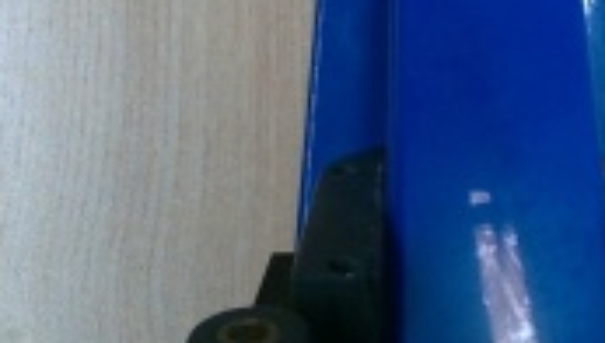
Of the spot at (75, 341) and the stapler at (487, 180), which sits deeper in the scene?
the spot at (75, 341)
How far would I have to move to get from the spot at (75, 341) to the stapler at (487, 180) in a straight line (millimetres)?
84 millimeters
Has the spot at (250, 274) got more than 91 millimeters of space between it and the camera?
yep
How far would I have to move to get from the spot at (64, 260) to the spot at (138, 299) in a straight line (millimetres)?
15 millimeters
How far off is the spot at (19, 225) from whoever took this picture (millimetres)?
140 millimeters
